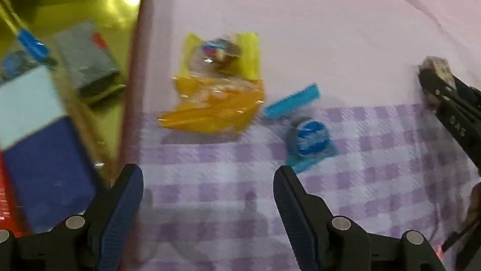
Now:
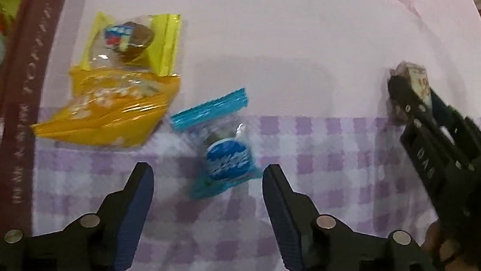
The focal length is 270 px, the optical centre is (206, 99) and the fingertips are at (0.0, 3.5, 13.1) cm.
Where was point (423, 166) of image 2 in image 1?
[455, 128]
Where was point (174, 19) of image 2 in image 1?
[253, 36]
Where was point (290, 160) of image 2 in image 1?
[354, 141]
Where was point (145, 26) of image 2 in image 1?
[232, 42]
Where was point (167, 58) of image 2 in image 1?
[253, 66]
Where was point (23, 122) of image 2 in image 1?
[137, 120]
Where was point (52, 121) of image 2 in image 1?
[177, 112]
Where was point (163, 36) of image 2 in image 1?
[248, 49]
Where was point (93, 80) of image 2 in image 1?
[200, 83]
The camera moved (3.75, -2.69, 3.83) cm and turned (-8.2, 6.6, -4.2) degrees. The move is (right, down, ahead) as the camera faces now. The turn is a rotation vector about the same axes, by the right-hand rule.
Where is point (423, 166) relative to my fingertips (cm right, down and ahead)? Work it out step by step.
Same point in image 1: (455, 128)
Lens distortion: large, but it mostly cancels out here
Corrected for the turn = (455, 128) rotated by (8.2, -6.6, 4.2) degrees = (400, 104)
Disparity in y = 104 - 166 = -62 px
Pixels from centre = 104 - 99 = 5 px
Depth = (focal length * move down - pixels from centre * move ahead) / disparity = (270 * (-2.69) - 5 * 3.83) / (-62) = (-726.3 - 19.15) / (-62) = -745.45 / (-62) = 12.0 cm
Right of the camera ~ 13.0 cm
Down from the camera ~ 4.1 cm
From the fingertips = (right, down, depth) - fingertips = (13.0, 4.1, 12.0) - (0.0, 3.5, 13.1) = (13.0, 0.6, -1.1) cm
Is that point where the fingertips would close? no
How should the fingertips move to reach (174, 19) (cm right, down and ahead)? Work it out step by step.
Same point in image 1: (253, 36)
Lens distortion: small
Corrected for the turn = (253, 36) rotated by (8.2, -6.6, 4.2) degrees = (229, -3)
Disparity in x = 229 - 174 = 55 px
Pixels from centre = 229 - 206 = 23 px
Depth = (focal length * move right - pixels from centre * move ahead) / disparity = (270 * 3.75 - 23 * 3.83) / 55 = (1012.5 - 88.09) / 55 = 924.41 / 55 = 16.8 cm
Right of the camera ~ -2.1 cm
Down from the camera ~ -5.2 cm
From the fingertips = (right, down, depth) - fingertips = (-2.1, -5.2, 16.8) - (0.0, 3.5, 13.1) = (-2.1, -8.7, 3.7) cm
Is that point where the fingertips would close? no
